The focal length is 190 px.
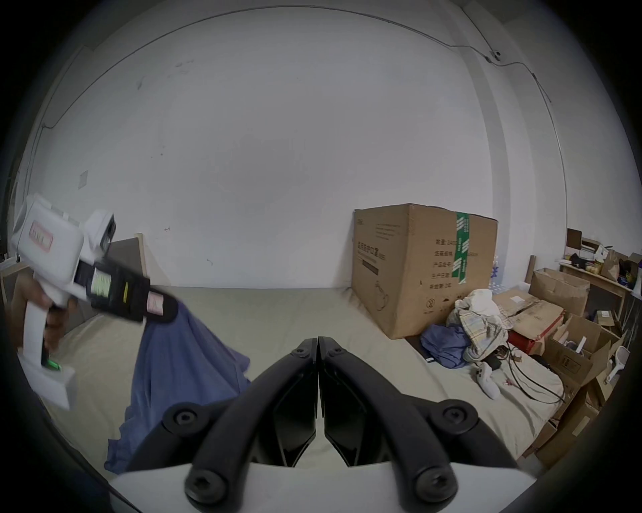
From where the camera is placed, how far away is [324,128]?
102.3 centimetres

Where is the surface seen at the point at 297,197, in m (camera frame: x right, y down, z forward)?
(-0.143, -0.357, 1.097)

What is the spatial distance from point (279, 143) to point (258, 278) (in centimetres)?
85.7

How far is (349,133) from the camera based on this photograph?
3.428 feet

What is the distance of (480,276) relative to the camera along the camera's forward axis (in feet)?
2.110

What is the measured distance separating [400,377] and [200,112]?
5.788 feet

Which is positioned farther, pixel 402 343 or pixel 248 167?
pixel 248 167

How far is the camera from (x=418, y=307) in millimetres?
631

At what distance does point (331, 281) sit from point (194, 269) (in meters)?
0.930

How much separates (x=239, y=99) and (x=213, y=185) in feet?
2.058

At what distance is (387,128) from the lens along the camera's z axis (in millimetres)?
1059

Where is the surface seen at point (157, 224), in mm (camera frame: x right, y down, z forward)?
(-1146, -230, 991)

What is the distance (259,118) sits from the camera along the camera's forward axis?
95.7 centimetres

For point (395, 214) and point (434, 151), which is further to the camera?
point (434, 151)

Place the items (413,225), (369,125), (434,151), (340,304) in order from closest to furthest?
(413,225)
(340,304)
(369,125)
(434,151)

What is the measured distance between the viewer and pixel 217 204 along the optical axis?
103.9cm

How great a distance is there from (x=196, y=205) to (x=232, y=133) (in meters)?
0.517

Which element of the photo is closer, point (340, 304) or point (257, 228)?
point (340, 304)

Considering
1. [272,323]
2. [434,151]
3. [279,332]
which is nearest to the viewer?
[279,332]

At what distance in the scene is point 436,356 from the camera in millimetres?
501

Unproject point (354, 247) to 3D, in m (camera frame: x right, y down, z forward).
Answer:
(0.207, -0.059, 1.167)

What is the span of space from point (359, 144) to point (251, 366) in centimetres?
128.4

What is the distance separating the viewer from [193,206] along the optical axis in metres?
1.015
